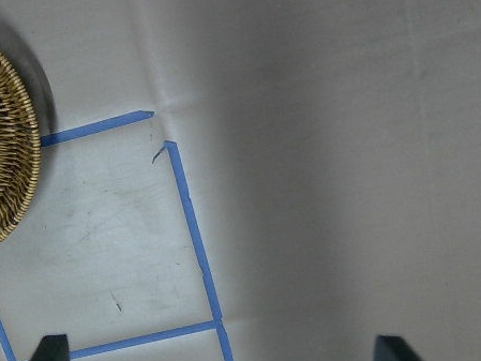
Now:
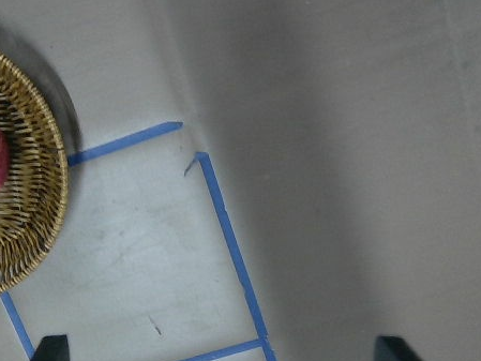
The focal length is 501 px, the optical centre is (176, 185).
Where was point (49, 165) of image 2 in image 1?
[23, 143]
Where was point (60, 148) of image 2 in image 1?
[34, 127]
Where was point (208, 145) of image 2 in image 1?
[177, 135]
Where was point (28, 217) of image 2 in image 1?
[0, 192]
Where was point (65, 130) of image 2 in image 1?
[41, 111]
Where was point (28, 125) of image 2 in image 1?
[5, 105]
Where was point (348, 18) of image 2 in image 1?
[315, 24]
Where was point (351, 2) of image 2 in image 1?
[319, 9]
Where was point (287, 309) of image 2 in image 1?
[243, 295]
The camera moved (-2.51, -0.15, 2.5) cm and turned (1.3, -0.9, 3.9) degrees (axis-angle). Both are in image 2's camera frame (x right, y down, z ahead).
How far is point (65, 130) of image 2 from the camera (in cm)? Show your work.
In image 1: (41, 111)
Lens distortion: small
Corrected for the turn = (41, 111) rotated by (-1.3, 0.9, -3.9) degrees = (45, 132)
Shift in x = 45 - 65 = -20 px
Pixels from centre = 45 - 176 = -131 px
Depth = (focal length * move right - pixels from centre * move ahead) / shift = (501 * (-2.51) - (-131) * 2.5) / (-20) = (-1257.51 - (-327.5)) / (-20) = -930.01 / (-20) = 46.5 cm
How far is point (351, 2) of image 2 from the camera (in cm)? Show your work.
In image 1: (319, 9)
Lens distortion: small
Corrected for the turn = (319, 9) rotated by (-1.3, 0.9, -3.9) degrees = (314, 11)
Shift in x = 314 - 351 = -37 px
Pixels from centre = 314 - 176 = 138 px
Depth = (focal length * move right - pixels from centre * move ahead) / shift = (501 * (-2.51) - 138 * 2.5) / (-37) = (-1257.51 - 345) / (-37) = -1602.51 / (-37) = 43.3 cm
